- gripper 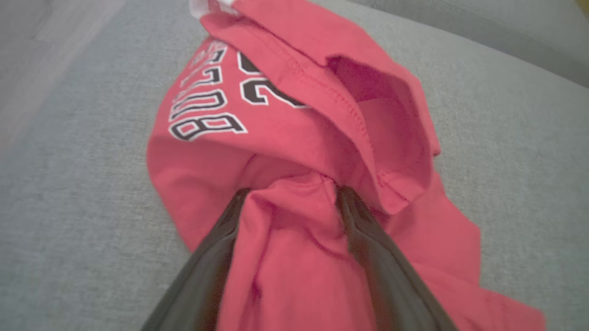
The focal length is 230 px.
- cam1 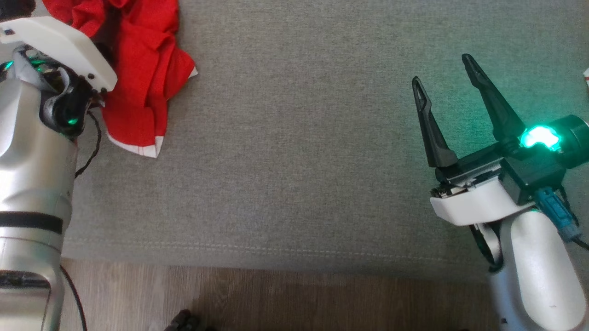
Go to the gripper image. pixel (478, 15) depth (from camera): 338 millimetres
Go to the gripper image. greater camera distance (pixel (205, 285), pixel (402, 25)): Pixel (402, 25)
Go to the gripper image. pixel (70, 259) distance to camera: 90 millimetres
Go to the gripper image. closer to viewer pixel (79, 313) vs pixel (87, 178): Pixel (79, 313)
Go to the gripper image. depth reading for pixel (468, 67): 181 millimetres
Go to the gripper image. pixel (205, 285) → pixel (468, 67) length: 239 millimetres
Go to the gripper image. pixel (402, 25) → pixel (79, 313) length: 276 millimetres
